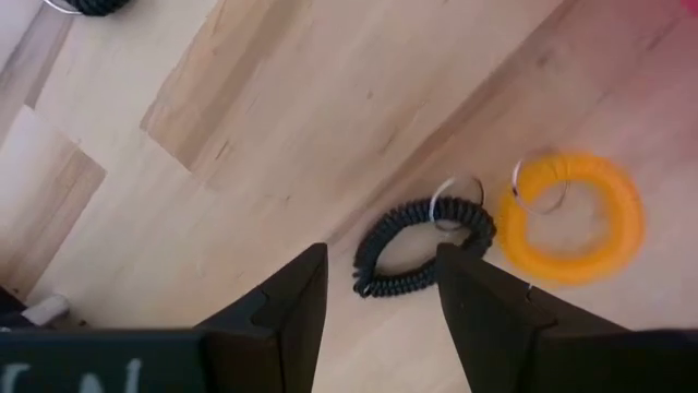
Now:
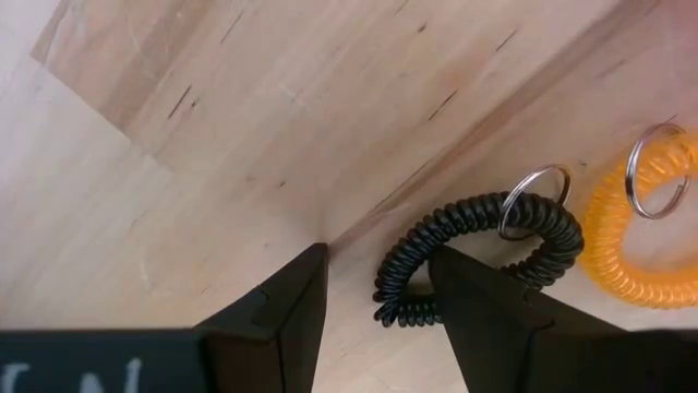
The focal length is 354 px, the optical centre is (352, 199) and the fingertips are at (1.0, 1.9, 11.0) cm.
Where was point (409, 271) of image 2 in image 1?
[375, 255]
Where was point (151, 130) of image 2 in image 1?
[205, 166]
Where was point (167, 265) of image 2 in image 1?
[212, 258]
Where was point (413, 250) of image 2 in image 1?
[376, 240]
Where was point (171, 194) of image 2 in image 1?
[216, 208]
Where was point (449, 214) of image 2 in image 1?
[400, 212]
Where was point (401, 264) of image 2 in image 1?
[370, 251]
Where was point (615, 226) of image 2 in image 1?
[517, 221]
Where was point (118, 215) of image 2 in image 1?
[182, 224]
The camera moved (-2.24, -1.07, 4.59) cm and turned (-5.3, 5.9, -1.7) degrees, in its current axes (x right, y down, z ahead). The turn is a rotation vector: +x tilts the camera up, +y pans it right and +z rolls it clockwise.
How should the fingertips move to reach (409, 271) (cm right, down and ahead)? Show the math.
Same point in image 1: (375, 255)
Lens distortion: small
Without the rotation = (375, 255) rotated by (5.3, -5.9, 1.7) degrees = (337, 222)
Parallax in x = 337 − 409 = -72 px
Pixels from centre = 337 − 352 = -15 px
Depth = (focal length × move right − pixels from centre × move ahead) / parallax = (354 × (-2.24) − (-15) × 4.59) / (-72) = (-792.96 − (-68.85)) / (-72) = -724.11 / (-72) = 10.1 cm
Right of the camera = (x − centre x) × depth / focal length = (409 − 352) × 10.1 / 354 = 1.6 cm
Down from the camera = (y − centre y) × depth / focal length = (271 − 199) × 10.1 / 354 = 2.1 cm
From the fingertips = (right, down, depth) − fingertips = (1.6, 2.1, 10.1) − (1.0, 1.9, 11.0) = (0.6, 0.2, -0.9) cm
If I closed now, would that point be between the fingertips? yes
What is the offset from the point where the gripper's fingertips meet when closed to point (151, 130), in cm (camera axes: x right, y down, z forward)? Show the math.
Same point in image 1: (205, 166)
Lens distortion: small
Without the rotation = (205, 166) rotated by (5.3, -5.9, 1.7) degrees = (159, 125)
Parallax in x = 159 − 151 = 8 px, too small to triangulate
Depth ≈ 9.8 cm
Right of the camera = (x − centre x) × depth / focal length = (151 − 352) × 9.8 / 354 = -5.6 cm
Down from the camera = (y − centre y) × depth / focal length = (130 − 199) × 9.8 / 354 = -1.9 cm
From the fingertips = (right, down, depth) − fingertips = (-5.6, -1.9, 9.8) − (1.0, 1.9, 11.0) = (-6.6, -3.8, -1.2) cm
If I closed now, would that point be between the fingertips? no
